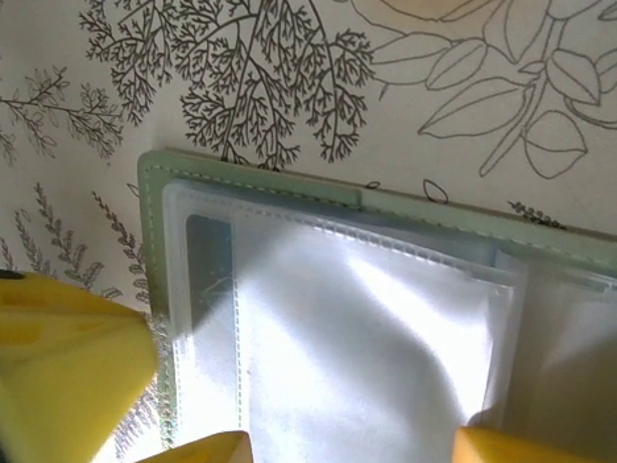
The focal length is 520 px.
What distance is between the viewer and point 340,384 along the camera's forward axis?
0.104 metres

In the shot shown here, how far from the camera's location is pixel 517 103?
0.076 metres

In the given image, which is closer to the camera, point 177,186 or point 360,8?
point 360,8

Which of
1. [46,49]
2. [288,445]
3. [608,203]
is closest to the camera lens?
[608,203]

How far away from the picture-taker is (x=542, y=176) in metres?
0.077

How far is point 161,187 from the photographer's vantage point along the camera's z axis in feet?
0.422

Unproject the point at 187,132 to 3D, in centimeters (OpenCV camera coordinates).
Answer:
(-2.7, -2.2, 11.9)

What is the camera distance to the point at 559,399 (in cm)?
8.2

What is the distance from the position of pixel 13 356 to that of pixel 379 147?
78 mm

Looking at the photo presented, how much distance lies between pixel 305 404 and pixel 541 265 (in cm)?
5.9

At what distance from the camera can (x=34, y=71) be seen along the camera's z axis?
0.484 feet

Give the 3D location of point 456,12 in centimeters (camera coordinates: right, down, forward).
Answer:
(2.3, -3.3, 7.9)

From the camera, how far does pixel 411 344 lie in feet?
0.303

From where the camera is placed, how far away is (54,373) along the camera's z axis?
0.336ft

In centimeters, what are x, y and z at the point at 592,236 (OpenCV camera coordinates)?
(4.3, 0.1, 7.5)

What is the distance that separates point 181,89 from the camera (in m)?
0.117

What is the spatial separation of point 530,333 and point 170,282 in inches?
3.51

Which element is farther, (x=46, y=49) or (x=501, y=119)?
(x=46, y=49)

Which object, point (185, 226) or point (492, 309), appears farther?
point (185, 226)

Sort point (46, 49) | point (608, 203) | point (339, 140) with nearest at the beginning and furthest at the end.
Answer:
point (608, 203) < point (339, 140) < point (46, 49)
